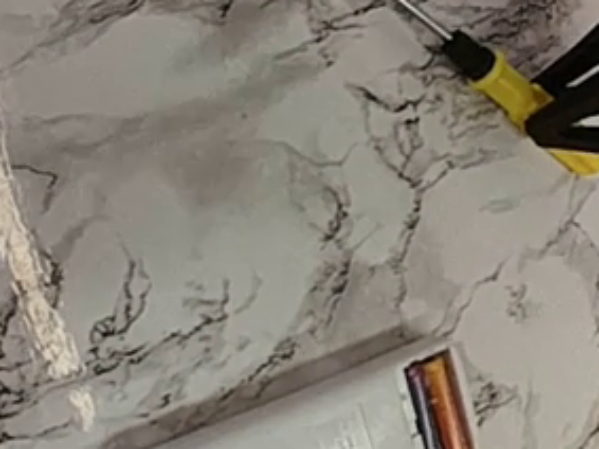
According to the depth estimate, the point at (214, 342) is 8.9 inches from the camera.
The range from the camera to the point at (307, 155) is 9.9 inches.
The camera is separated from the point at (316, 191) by 9.9 inches.
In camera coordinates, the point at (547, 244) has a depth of 12.0 inches.
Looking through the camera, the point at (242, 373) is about 9.1 inches away.
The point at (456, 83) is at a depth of 11.3 inches.
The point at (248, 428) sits 8.4 inches from the camera.
